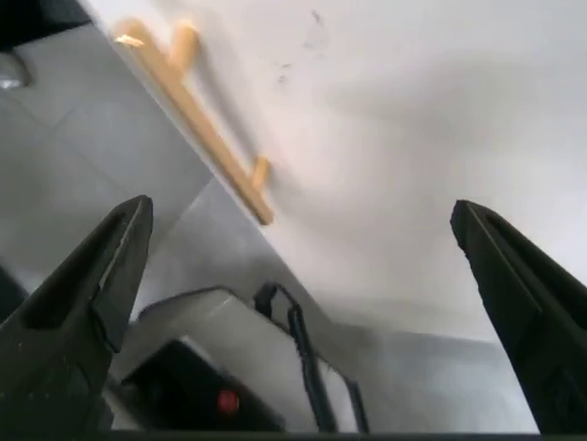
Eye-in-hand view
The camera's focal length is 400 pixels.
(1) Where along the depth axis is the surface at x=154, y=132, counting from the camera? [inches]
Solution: I'd estimate 33.1 inches.
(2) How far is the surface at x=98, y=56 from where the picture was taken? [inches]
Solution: 26.8 inches, roughly.
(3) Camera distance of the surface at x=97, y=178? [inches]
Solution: About 31.1 inches from the camera.
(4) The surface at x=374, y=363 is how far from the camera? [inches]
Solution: 30.2 inches or so.
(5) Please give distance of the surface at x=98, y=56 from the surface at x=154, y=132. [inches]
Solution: 7.6 inches or so.
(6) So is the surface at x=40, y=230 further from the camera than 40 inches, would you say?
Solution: No.
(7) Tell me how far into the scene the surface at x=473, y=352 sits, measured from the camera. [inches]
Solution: About 28.8 inches.
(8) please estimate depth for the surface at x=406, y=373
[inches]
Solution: About 29.3 inches.
